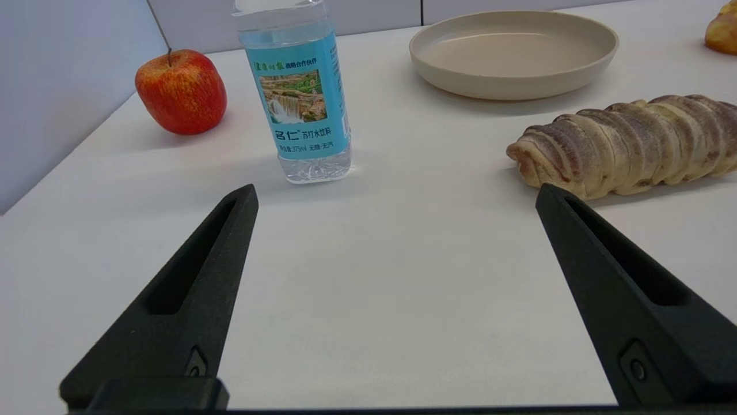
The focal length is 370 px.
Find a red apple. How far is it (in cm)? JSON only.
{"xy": [180, 87], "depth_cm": 34.3}
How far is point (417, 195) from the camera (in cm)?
27.3
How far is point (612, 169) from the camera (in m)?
0.229
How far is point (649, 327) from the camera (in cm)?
7.1
